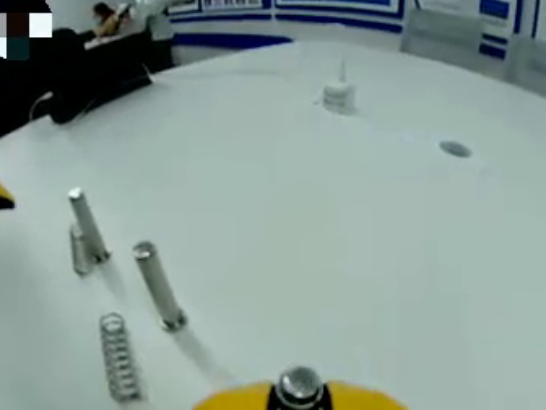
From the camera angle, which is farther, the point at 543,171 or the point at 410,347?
the point at 543,171

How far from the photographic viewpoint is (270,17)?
271.3 centimetres

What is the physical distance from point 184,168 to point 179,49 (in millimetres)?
4365

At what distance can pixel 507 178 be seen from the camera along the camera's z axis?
304mm

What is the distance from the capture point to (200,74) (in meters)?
0.706

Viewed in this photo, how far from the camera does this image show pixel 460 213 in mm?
257

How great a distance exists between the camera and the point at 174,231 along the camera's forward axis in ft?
0.846

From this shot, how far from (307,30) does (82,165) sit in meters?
2.567

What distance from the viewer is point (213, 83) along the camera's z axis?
24.22 inches

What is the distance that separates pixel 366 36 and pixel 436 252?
92.77 inches

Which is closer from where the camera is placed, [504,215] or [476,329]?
[476,329]

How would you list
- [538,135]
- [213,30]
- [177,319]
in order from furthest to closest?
[213,30] > [538,135] > [177,319]

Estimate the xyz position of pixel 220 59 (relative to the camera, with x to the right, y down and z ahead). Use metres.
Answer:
(-0.142, -0.379, 0.829)

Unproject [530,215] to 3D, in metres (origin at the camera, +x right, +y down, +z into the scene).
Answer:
(0.235, 0.006, 0.249)

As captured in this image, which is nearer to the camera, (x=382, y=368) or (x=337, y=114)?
(x=382, y=368)

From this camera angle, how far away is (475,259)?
0.213 meters

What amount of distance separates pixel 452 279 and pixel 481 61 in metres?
2.019

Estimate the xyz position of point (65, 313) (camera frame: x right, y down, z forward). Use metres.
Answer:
(-0.142, 0.070, 0.192)

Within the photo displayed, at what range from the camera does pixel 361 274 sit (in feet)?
0.692

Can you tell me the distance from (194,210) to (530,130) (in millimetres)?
512

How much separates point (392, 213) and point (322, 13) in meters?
2.552

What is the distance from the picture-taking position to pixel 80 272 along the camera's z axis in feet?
0.727

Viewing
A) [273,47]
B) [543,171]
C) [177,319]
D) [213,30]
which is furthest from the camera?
[213,30]
